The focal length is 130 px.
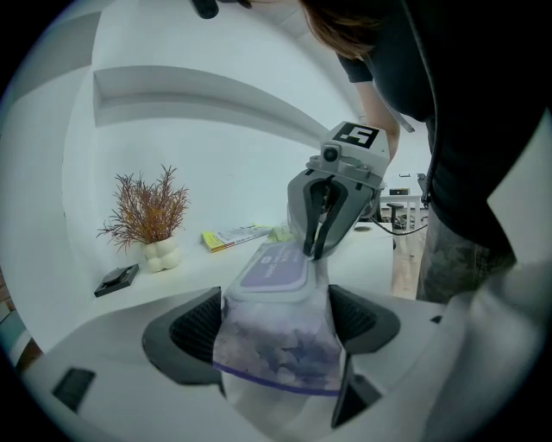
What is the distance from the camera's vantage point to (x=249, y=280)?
0.097 meters

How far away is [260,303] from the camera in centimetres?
7.5

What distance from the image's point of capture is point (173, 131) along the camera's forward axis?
39.4 centimetres

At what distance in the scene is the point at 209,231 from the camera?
537 millimetres

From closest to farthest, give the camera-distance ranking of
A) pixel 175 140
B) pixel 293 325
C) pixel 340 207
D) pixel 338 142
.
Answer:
pixel 293 325 < pixel 340 207 < pixel 338 142 < pixel 175 140

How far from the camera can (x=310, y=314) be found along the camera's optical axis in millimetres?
63

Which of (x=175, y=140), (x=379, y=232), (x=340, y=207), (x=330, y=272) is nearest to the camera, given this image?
(x=340, y=207)

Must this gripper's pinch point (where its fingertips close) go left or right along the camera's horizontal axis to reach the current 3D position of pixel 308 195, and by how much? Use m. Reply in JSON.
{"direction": "right", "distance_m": 0.026}

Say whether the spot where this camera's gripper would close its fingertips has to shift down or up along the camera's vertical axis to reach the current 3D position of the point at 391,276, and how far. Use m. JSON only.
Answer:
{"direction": "down", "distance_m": 0.024}

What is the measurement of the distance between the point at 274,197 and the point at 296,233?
0.698 metres

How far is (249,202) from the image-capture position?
2.211ft

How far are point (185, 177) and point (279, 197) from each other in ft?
1.749

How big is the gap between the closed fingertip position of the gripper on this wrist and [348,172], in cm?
14.4

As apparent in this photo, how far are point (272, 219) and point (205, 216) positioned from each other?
39.1 centimetres

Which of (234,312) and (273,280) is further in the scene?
(273,280)

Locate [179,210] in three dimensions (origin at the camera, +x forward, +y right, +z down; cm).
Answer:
(31.9, -26.8, -3.5)

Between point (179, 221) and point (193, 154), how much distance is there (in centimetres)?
32.7

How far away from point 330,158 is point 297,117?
94.2 centimetres

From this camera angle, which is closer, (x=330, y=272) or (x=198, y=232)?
(x=330, y=272)

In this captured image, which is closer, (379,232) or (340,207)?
(340,207)

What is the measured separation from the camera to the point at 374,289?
13.1 centimetres

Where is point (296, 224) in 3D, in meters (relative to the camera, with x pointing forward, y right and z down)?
(0.113, 0.019, 0.001)

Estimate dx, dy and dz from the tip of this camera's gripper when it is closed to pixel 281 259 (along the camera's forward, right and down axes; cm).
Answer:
(0.2, -0.2, -2.1)

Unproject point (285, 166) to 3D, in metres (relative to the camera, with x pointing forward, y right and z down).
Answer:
(0.841, 0.074, -0.383)

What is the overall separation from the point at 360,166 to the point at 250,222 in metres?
0.602

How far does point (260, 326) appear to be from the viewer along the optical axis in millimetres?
61

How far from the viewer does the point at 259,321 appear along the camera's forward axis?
64 millimetres
